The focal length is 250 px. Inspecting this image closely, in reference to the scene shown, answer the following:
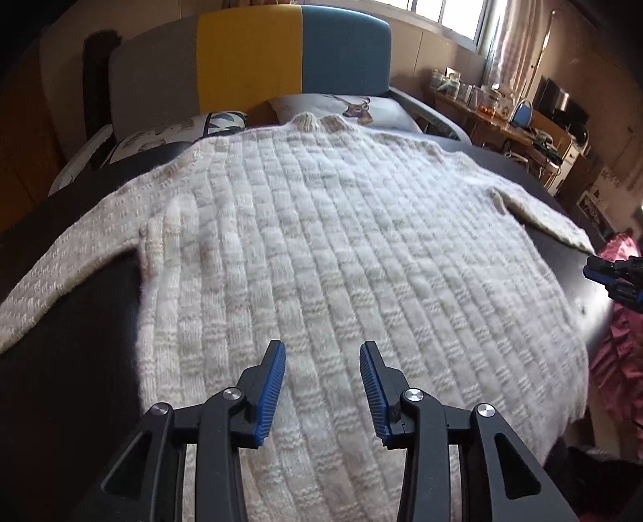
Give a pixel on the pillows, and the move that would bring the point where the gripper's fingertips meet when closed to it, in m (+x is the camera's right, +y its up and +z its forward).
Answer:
[341,107], offset (0.068, 0.591, 0.512)

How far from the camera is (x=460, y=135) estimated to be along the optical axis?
567 mm

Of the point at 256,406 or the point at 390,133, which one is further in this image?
the point at 390,133

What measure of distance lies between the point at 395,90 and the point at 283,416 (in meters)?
1.146

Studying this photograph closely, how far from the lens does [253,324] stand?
0.478 feet

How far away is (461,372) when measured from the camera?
0.456 ft

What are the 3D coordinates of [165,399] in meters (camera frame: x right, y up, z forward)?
(-0.090, -0.068, 0.109)

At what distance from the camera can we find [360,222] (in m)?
0.209

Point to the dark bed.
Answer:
[76,361]

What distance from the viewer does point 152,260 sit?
0.531 feet

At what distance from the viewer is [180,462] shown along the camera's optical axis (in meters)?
0.051

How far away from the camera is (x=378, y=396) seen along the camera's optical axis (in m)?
0.079

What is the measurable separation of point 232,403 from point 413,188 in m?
0.279

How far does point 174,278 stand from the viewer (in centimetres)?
15.7

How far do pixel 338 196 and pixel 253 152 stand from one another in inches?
5.11

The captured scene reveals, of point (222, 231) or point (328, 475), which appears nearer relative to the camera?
point (328, 475)

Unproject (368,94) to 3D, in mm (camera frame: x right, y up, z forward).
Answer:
(191, 747, 764)

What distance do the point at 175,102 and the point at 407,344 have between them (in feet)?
3.192

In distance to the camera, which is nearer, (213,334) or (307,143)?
(213,334)

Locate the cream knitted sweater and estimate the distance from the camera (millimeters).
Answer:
[328,249], 186 millimeters
